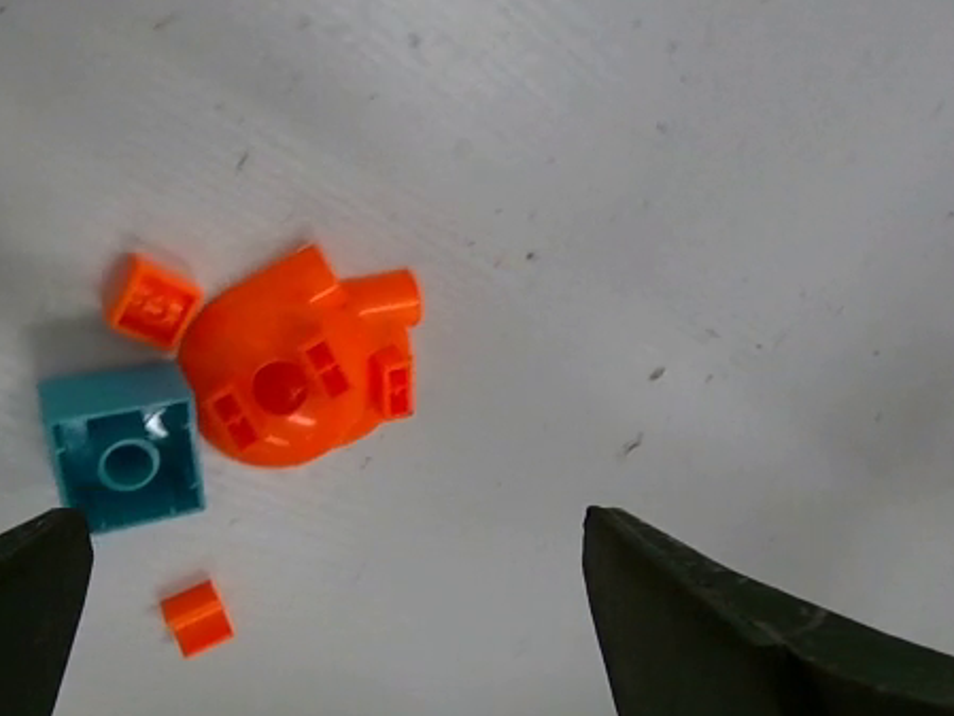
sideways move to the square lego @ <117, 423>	2 inches left
